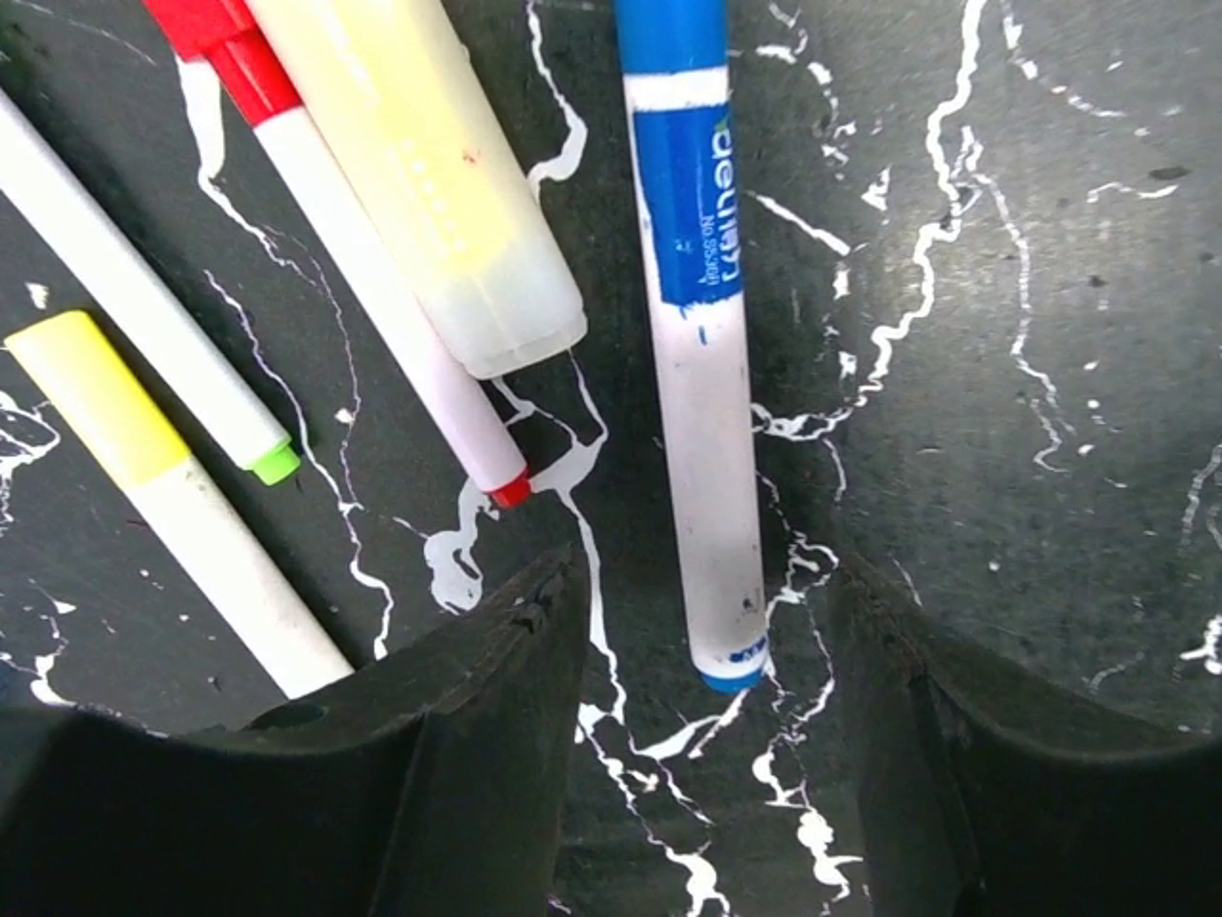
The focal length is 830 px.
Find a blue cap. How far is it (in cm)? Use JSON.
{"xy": [684, 42], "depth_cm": 10.7}
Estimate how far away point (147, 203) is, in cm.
13.2
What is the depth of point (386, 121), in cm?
11.4
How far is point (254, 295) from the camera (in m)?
0.140
